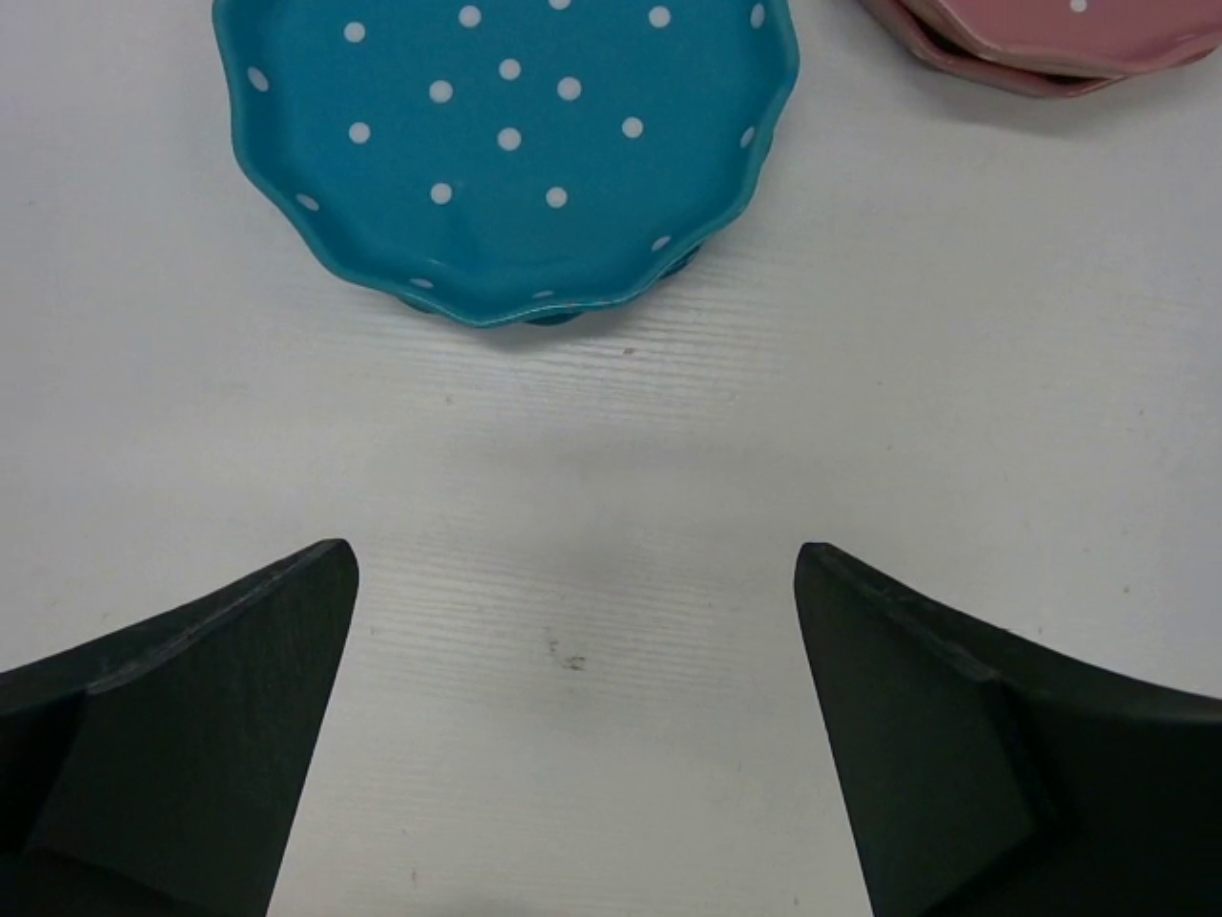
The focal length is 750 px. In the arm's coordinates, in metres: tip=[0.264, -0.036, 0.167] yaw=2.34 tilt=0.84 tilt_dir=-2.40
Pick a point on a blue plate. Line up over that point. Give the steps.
Blue plate: at (506, 144)
Going straight down, the gripper lands at: (577, 494)
Error right in the picture ~ -0.026 m
Error up in the picture ~ 0.127 m
Picture right, in the arm's axes = (cos(yaw), sin(yaw)) = (cos(2.34), sin(2.34)) = (-0.696, 0.718)
Picture up, in the arm's axes = (-sin(yaw), cos(yaw)) = (-0.718, -0.696)
Move = error right * picture right + error up * picture up = -0.026 * (-0.696, 0.718) + 0.127 * (-0.718, -0.696) = (-0.073, -0.107) m
Target = tip + move = (0.264, -0.036) + (-0.073, -0.107) = (0.191, -0.143) m
Distance to move = sqrt((-0.073)**2 + (-0.107)**2) = 0.130 m
Lined up already (within 0.02 m)? 0.130 >= 0.02, so no
